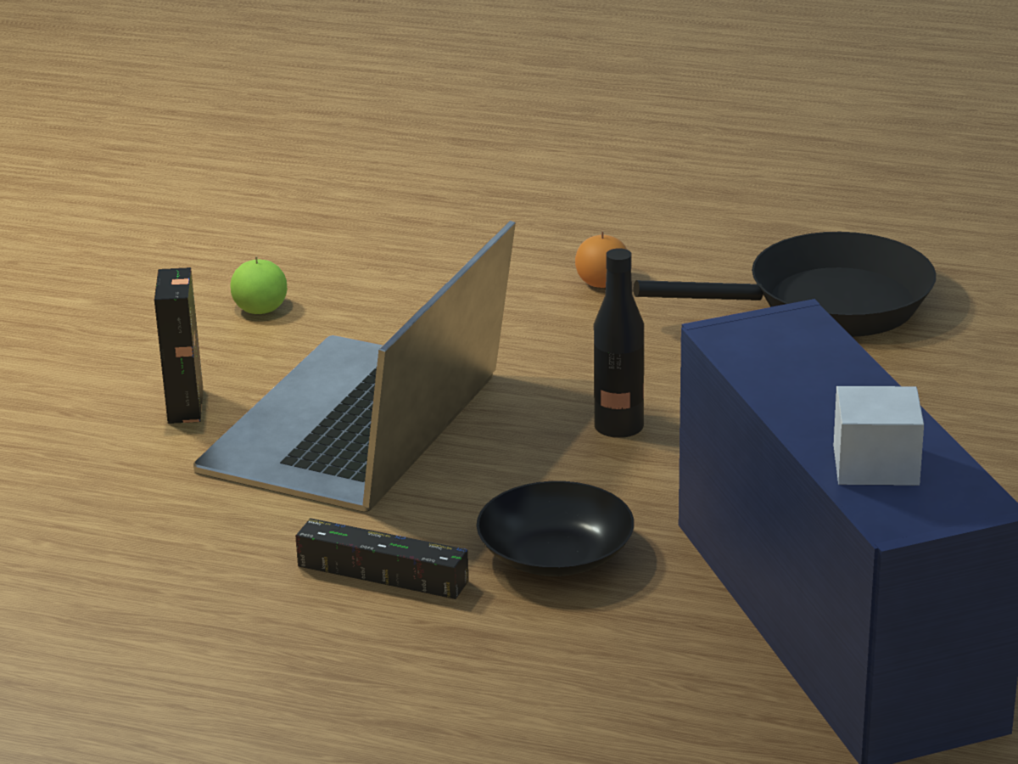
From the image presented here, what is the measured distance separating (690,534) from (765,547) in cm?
22.1

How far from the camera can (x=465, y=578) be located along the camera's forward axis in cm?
258.0

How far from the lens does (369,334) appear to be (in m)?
3.089

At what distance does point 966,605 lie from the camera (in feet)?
7.346

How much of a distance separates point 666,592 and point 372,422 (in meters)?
0.379

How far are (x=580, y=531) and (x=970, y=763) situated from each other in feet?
1.818

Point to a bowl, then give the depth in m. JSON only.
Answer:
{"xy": [555, 527], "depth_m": 2.674}

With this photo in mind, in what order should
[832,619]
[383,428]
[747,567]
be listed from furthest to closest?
[383,428], [747,567], [832,619]

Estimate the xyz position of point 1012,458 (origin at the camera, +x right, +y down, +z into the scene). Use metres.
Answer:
(0.591, 0.090, 2.787)

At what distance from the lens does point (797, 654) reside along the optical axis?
2.405 m

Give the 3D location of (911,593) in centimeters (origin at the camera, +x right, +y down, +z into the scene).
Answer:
(37.4, 19.7, 220.9)

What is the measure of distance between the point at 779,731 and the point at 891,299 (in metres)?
0.933

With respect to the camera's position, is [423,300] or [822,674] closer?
[822,674]

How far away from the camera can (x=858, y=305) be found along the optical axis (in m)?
3.120

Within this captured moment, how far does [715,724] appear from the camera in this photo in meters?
2.365

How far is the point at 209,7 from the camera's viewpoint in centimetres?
414.6

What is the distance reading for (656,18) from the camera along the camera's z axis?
4.049 metres

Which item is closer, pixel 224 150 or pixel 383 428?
pixel 383 428
